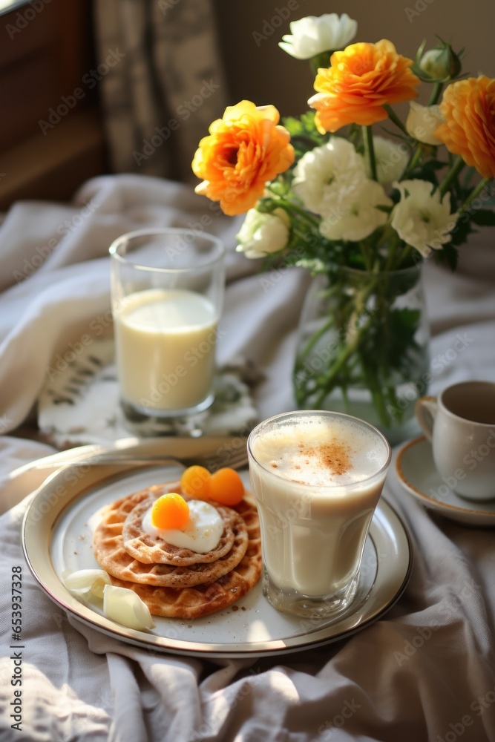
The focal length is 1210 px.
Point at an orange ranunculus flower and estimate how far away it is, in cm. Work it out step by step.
Location: (241, 156)
Endpoints: (216, 199), (271, 106)
Apparent size = √((271 − 216)² + (199 − 106)²) = 108 px
True size ≈ 6.9 cm
Depth = focal length × true size / apparent size = 1210 × 6.9 / 108 = 77.3 cm
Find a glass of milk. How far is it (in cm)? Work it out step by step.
Location: (315, 505)
Endpoints: (308, 615), (321, 412)
Apparent size = √((321 − 308)² + (615 − 412)²) = 203 px
True size ≈ 12.9 cm
Depth = focal length × true size / apparent size = 1210 × 12.9 / 203 = 76.9 cm
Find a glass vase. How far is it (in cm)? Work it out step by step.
Location: (365, 347)
Endpoints: (358, 270), (392, 444)
Apparent size = √((392 − 358)² + (444 − 270)²) = 177 px
True size ≈ 13.4 cm
Depth = focal length × true size / apparent size = 1210 × 13.4 / 177 = 91.6 cm
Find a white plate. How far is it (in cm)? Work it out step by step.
Location: (213, 631)
Endpoints: (23, 530), (382, 614)
Apparent size = √((382 − 23)² + (614 − 530)²) = 369 px
True size ≈ 24.0 cm
Depth = focal length × true size / apparent size = 1210 × 24.0 / 369 = 78.7 cm
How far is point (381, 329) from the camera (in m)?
0.901
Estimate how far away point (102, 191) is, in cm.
120.4
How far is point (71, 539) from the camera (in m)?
0.819
